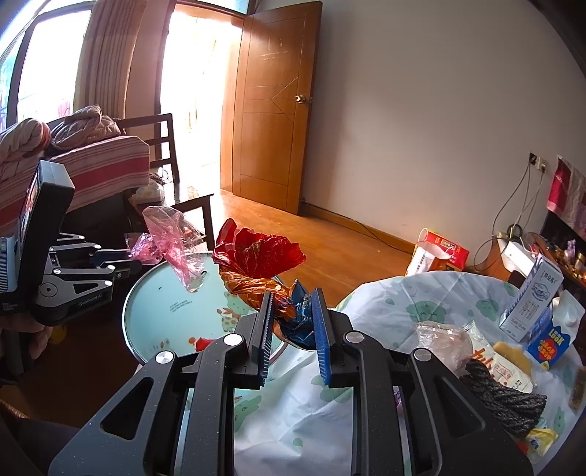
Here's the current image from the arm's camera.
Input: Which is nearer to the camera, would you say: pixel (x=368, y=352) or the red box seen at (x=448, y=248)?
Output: pixel (x=368, y=352)
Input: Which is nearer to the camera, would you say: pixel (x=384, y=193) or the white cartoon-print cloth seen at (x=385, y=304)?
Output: the white cartoon-print cloth seen at (x=385, y=304)
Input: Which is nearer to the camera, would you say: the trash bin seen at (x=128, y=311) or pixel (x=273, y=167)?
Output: the trash bin seen at (x=128, y=311)
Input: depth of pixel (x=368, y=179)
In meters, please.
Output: about 1.570 m
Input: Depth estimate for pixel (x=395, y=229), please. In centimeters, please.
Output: about 159.3 cm
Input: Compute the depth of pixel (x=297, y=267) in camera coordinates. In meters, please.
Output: about 1.331 m
